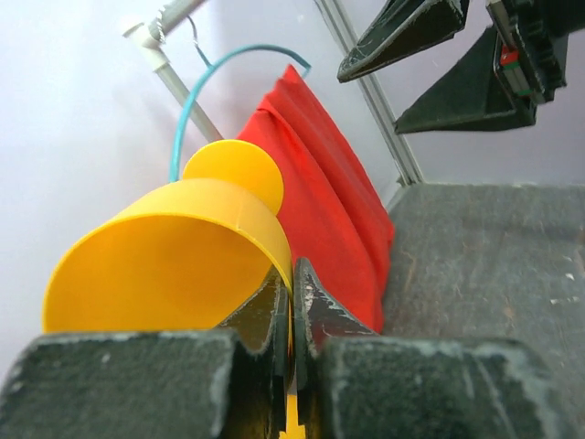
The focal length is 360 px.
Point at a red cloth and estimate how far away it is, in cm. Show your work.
Location: (334, 219)
Edge pixels: (266, 95), (382, 317)
Size in pixels = sqrt((382 - 266)**2 + (317 - 95)**2) = 250 px
True size ~ 37.6 cm
Distance = focal length * true size / size in pixels = 360 * 37.6 / 250 = 54.1 cm
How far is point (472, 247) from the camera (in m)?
0.622
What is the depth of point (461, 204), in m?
0.719
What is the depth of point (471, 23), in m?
0.579
